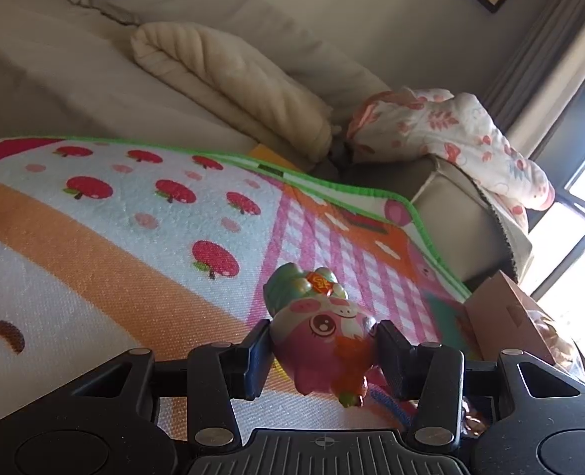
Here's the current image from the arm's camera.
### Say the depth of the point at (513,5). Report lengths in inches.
40.6in or so.

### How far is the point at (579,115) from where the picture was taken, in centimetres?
Around 91.4cm.

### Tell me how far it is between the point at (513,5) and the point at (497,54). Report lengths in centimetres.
Just about 22.6cm.

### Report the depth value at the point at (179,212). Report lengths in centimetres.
I'd say 23.7cm.

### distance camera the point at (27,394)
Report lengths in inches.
Depth: 3.7in.

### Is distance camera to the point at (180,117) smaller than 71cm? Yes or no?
Yes.

